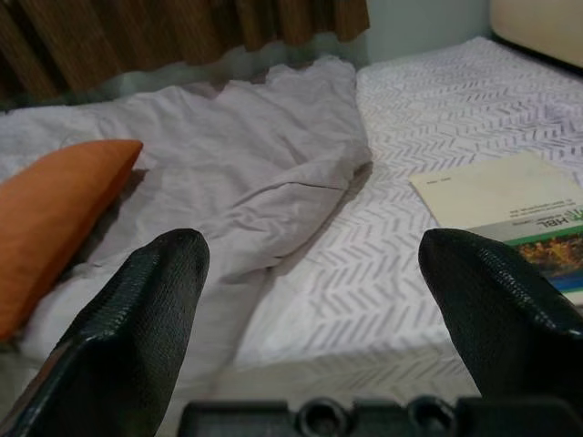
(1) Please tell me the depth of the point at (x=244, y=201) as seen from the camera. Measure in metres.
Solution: 0.516 metres
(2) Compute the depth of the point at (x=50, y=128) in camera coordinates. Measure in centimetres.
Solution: 104.8 centimetres
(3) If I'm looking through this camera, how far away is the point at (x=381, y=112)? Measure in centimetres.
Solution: 82.5 centimetres
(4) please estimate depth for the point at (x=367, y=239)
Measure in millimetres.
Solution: 496 millimetres
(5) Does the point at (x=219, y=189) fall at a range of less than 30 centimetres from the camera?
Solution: no
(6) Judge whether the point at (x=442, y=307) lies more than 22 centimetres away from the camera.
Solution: no
